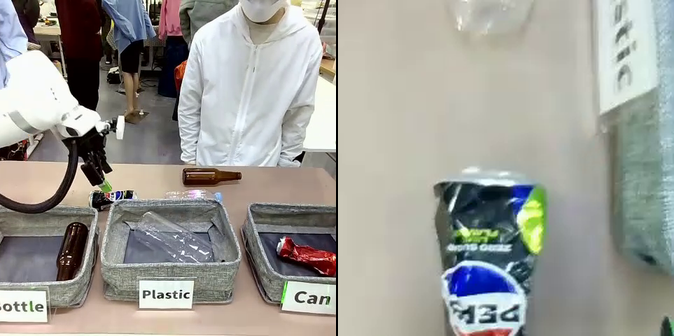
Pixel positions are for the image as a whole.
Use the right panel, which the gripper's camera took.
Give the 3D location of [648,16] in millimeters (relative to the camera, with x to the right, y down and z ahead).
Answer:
(62, -69, 192)

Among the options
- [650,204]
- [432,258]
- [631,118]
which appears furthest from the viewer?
[432,258]

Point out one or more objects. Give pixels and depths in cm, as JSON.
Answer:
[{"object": "can", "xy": [486, 316], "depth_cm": 20.3}]

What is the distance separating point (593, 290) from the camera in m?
0.247

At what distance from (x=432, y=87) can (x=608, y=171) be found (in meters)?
0.112

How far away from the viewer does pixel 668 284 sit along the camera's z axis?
24.6cm

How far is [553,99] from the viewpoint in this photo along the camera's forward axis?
26.5 centimetres

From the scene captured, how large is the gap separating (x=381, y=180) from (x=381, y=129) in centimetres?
3.0

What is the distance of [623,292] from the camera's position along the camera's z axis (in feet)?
0.807

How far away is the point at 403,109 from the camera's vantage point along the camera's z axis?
0.268 metres

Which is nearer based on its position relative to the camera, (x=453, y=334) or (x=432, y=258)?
(x=453, y=334)

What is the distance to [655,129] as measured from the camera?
180mm

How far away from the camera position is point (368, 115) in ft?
0.879

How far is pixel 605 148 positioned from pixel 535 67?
0.206 feet

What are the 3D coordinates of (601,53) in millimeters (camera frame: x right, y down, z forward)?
(55, -67, 259)

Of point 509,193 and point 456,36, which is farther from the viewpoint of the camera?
point 456,36

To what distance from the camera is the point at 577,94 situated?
0.265 meters

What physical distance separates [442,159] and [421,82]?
49 mm
